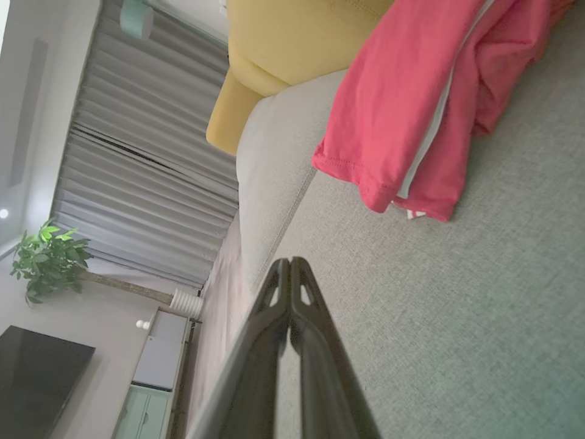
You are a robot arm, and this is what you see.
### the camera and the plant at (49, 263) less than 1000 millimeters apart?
Nope.

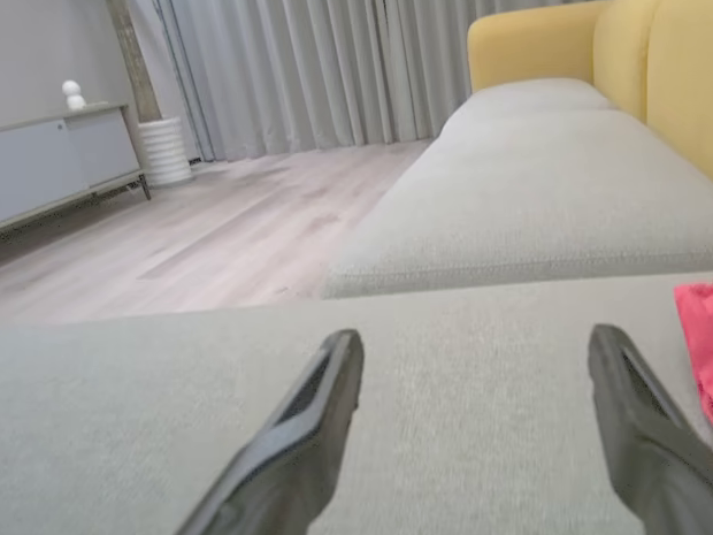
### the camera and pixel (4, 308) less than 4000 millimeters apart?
Yep.

